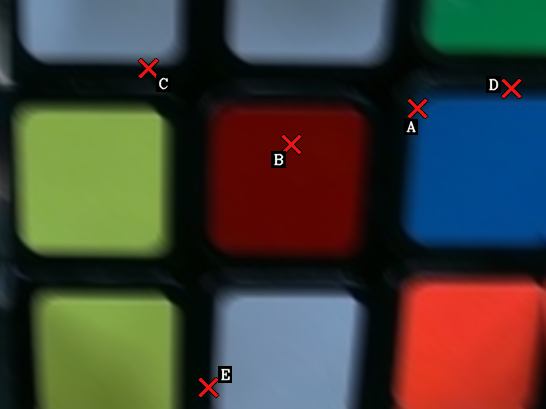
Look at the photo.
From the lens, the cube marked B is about 0.078 meters away.
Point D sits 0.079 meters from the camera.
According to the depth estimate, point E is 0.083 meters from the camera.
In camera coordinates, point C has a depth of 0.074 meters.
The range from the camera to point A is 0.078 meters.
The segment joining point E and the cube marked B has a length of 0.029 meters.
